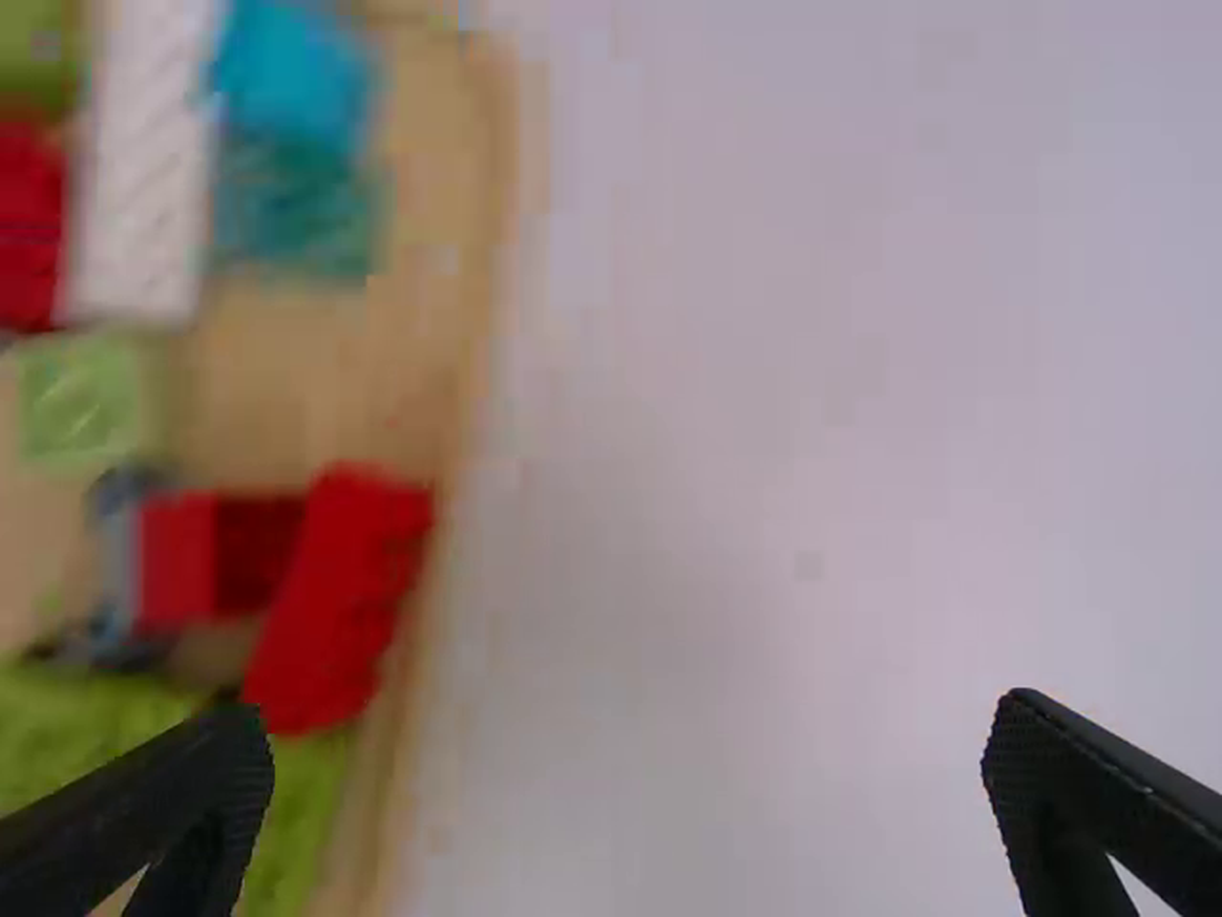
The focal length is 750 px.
Prompt: How long does the red block @ (338, 602) measure from end to end?
A. 0.066 m
B. 0.030 m
Response: A

Prompt: Tell me the distance from the camera to the blue block @ (293, 79).
A. 0.415 m
B. 0.094 m
C. 0.045 m
D. 0.198 m
Response: D

Prompt: Depth estimate for the red block @ (338, 602), please.
A. 0.286 m
B. 0.179 m
Response: B

